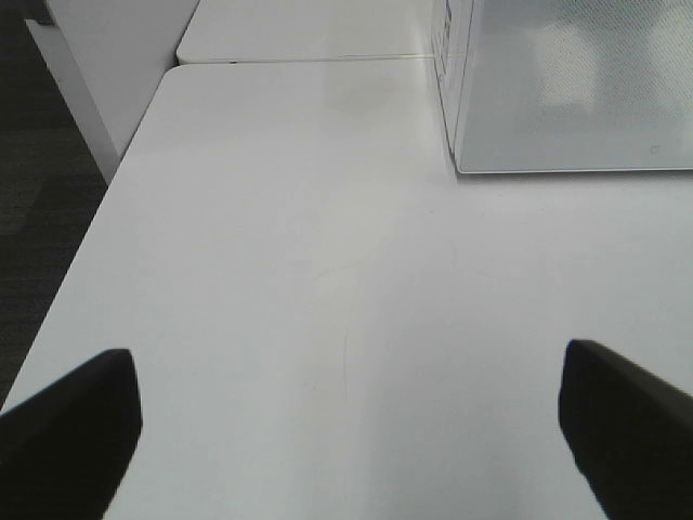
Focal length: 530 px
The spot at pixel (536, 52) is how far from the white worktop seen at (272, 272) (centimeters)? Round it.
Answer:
Around 28 cm
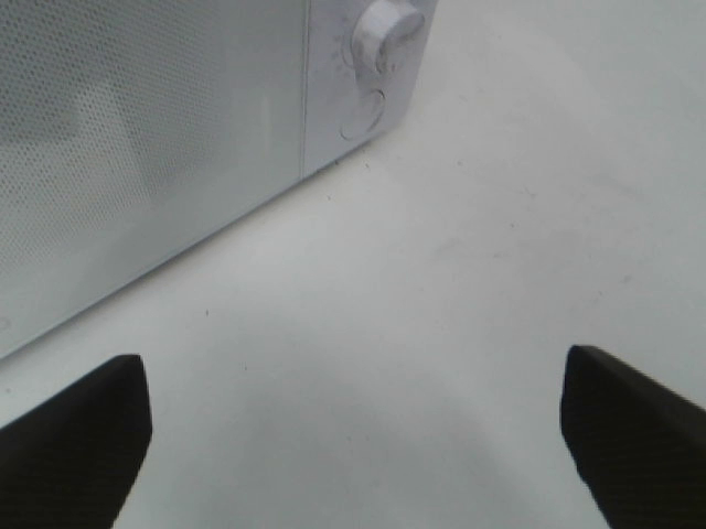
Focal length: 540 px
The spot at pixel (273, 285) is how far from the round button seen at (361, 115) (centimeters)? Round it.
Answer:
Around 12 cm
